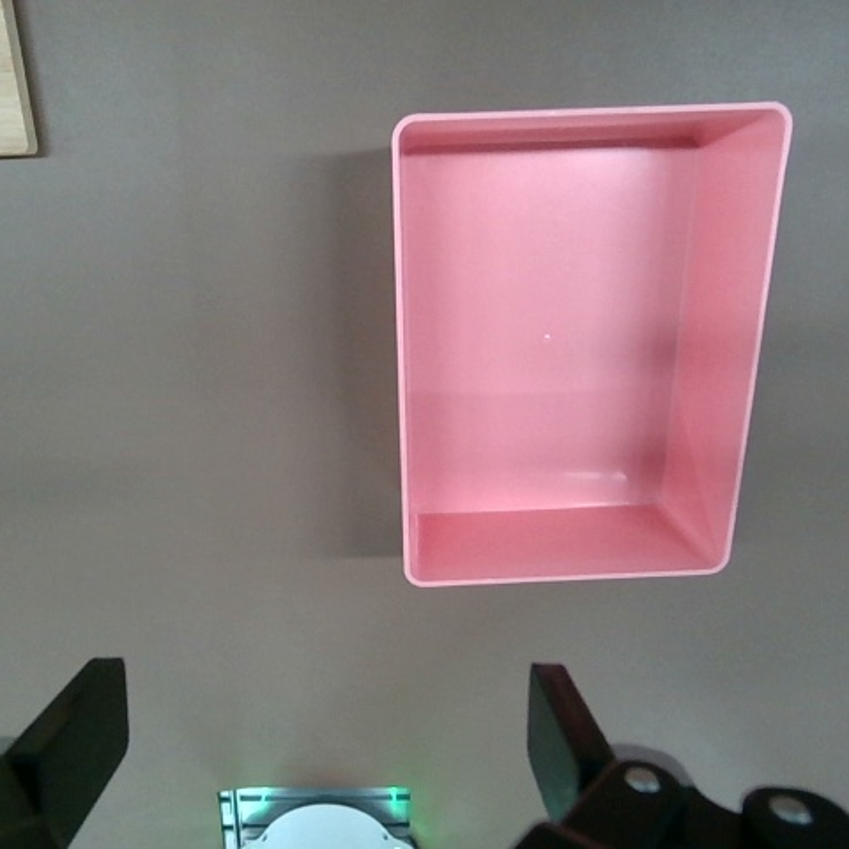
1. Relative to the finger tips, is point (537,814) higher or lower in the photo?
Lower.
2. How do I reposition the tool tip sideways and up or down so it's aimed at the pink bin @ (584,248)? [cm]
Right: 17.3cm, up: 15.5cm.
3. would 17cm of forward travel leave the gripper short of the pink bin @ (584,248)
Yes.
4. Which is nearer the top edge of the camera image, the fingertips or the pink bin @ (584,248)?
The pink bin @ (584,248).
